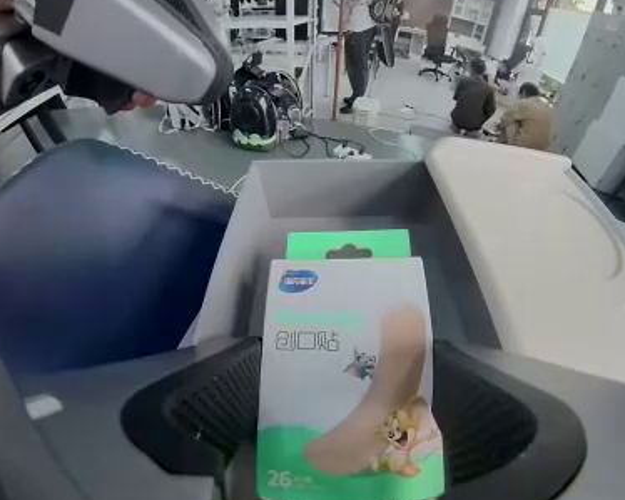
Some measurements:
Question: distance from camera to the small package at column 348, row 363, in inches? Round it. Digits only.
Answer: 4

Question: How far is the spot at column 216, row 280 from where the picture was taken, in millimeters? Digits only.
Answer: 111

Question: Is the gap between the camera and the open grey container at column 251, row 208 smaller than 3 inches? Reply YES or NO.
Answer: NO

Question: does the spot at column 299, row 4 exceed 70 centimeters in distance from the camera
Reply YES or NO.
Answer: YES

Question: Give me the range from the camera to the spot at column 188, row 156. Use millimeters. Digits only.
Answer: 1612

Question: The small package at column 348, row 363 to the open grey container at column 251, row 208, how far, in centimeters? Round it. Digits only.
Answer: 11

